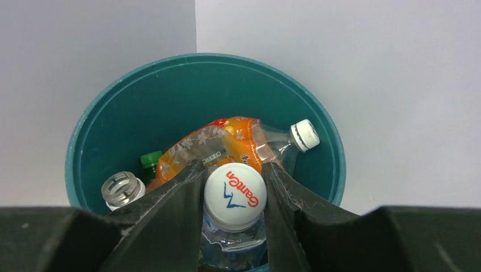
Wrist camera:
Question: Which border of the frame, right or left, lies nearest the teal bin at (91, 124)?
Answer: left

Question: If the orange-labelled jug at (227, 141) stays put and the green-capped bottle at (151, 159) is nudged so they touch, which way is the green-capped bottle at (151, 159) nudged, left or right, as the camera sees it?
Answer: right

